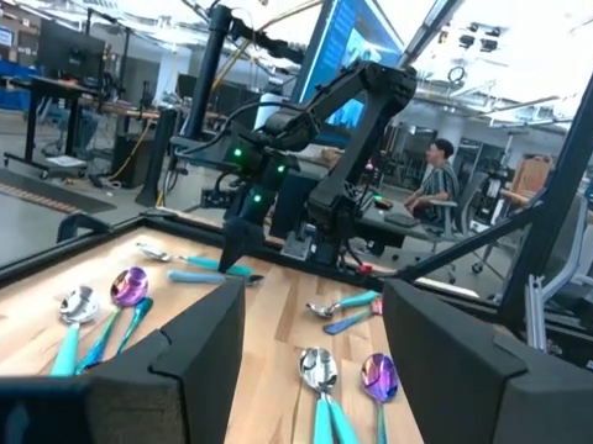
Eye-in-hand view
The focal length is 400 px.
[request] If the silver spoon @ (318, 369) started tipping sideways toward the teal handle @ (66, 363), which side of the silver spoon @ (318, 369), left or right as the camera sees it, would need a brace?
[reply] left
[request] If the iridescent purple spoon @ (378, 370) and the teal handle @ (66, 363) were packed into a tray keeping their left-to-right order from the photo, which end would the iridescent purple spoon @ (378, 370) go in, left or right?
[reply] right
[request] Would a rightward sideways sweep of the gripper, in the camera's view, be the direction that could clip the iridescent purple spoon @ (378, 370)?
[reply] yes
